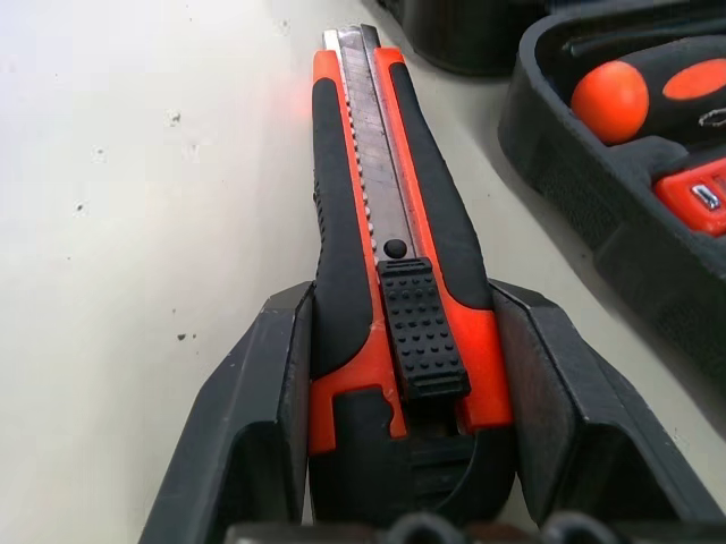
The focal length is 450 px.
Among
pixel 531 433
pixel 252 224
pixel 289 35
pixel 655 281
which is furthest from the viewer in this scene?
pixel 289 35

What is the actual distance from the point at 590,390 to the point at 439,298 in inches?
1.24

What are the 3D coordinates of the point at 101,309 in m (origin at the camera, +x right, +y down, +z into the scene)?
(-0.061, 0.008, 0.105)

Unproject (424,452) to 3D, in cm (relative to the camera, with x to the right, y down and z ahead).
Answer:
(1.0, 2.9, 7.4)

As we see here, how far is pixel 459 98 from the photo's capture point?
151mm

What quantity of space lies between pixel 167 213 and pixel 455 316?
8.1cm

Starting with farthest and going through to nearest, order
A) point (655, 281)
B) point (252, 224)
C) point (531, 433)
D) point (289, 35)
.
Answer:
point (289, 35)
point (252, 224)
point (655, 281)
point (531, 433)

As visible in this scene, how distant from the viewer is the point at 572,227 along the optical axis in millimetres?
111

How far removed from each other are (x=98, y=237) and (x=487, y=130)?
11.7 cm

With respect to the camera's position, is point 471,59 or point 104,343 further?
point 471,59

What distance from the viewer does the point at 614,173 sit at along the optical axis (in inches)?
3.69

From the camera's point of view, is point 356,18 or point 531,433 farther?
point 356,18

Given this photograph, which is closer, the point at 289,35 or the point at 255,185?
the point at 255,185

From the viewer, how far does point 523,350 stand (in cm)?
7.4

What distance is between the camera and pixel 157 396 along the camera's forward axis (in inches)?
3.74

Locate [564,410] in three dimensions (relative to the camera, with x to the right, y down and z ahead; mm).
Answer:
(27, 19, 61)

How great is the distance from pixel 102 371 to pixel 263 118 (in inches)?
3.39

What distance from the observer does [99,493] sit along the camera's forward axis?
85mm

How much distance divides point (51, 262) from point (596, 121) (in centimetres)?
14.4

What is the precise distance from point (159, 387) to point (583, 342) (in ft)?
0.273

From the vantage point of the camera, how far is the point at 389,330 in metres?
0.083

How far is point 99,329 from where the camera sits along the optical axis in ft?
0.335

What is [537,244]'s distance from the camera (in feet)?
0.395
